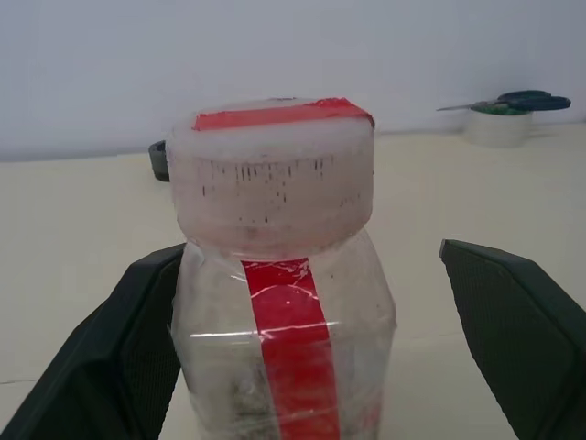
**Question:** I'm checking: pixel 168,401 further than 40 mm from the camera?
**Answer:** Yes.

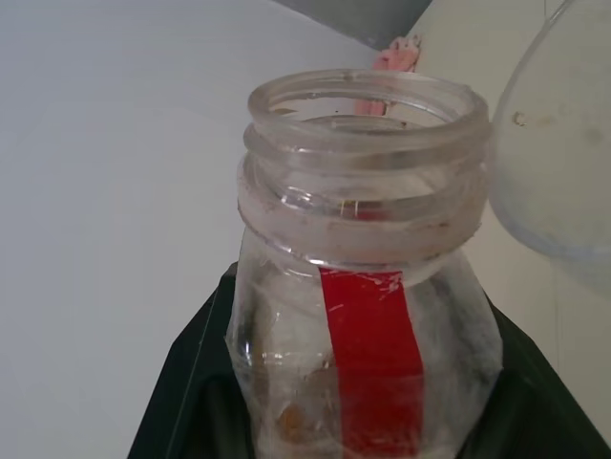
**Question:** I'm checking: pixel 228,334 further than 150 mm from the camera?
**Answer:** No.

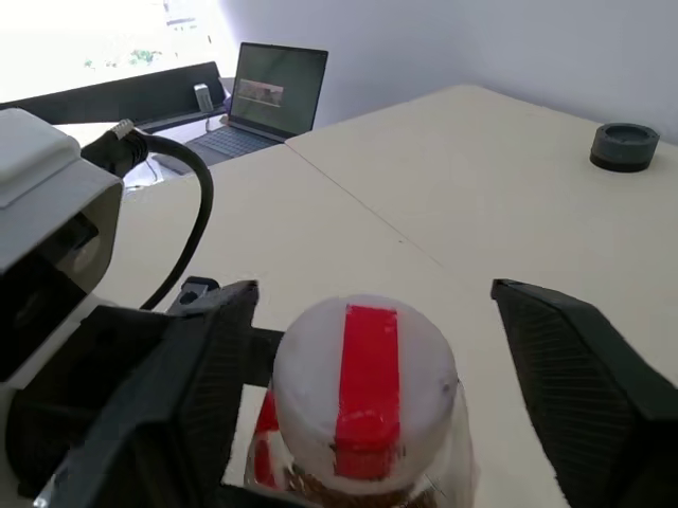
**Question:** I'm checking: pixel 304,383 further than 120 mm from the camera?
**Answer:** No.

